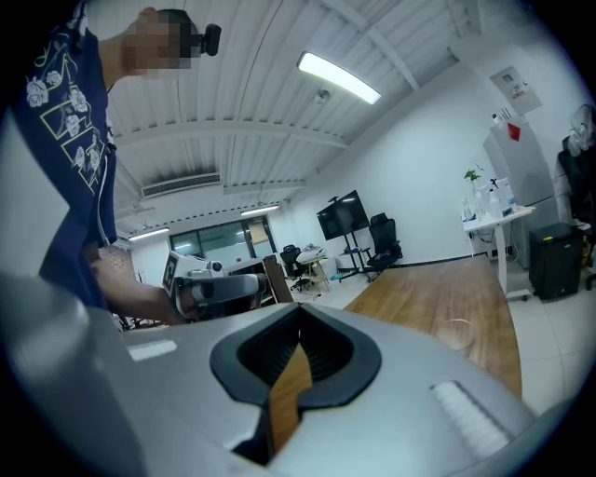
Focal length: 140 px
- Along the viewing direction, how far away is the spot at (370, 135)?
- Approximately 2.13 m
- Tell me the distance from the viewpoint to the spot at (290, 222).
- Approximately 4.86 m
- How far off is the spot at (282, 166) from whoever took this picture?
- Approximately 3.02 m
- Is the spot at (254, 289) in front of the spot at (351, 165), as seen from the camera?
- Yes
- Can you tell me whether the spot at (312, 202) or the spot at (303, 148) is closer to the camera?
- The spot at (303, 148)
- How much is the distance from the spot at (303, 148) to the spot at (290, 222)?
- Approximately 2.65 m
